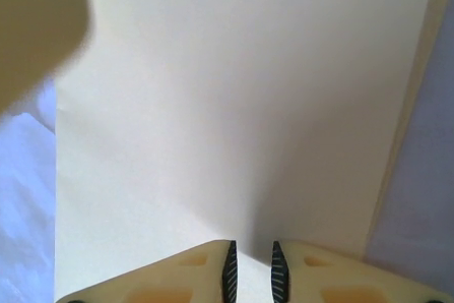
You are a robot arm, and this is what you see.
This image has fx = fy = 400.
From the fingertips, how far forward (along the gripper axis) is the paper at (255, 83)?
Roughly 0.8 cm
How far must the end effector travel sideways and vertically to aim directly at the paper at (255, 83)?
0.1 cm to the left, 4.1 cm up
